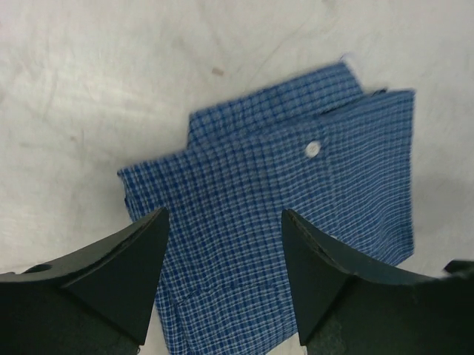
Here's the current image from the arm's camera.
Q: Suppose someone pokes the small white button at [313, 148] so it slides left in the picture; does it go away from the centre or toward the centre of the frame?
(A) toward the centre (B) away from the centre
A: A
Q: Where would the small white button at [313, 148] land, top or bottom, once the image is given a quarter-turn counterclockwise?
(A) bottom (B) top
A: B
